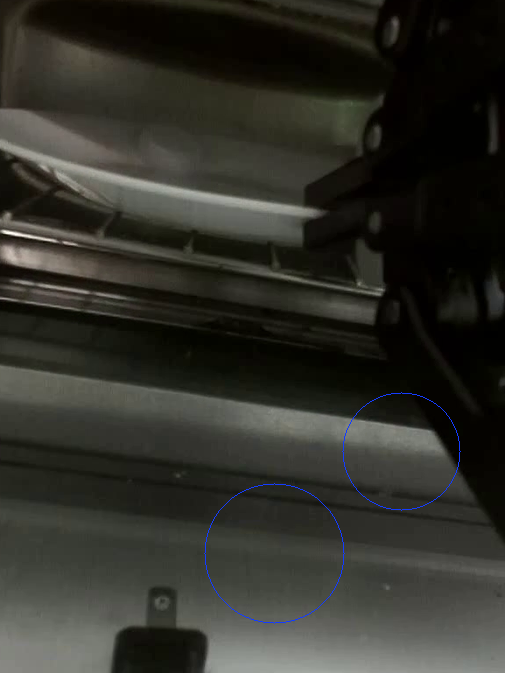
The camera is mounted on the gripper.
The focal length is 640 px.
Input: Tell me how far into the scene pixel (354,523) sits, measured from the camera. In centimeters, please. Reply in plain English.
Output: It's roughly 20.0 cm from the lens.
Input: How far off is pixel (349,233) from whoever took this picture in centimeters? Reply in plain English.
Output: Roughly 14.0 cm.
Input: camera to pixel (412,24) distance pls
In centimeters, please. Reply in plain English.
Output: Around 11.1 cm.
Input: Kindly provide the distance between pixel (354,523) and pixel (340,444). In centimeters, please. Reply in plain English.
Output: The distance is about 2.5 cm.
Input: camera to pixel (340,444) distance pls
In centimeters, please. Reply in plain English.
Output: Looks like 20.3 cm.
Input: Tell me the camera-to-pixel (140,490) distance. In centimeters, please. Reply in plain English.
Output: Close to 19.3 cm.
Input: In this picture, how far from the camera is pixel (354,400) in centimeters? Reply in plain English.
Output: I'd say 22.0 cm.
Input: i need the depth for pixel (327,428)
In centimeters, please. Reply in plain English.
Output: Roughly 20.3 cm from the viewpoint.
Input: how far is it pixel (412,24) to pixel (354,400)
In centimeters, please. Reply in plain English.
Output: It's about 13.3 cm.
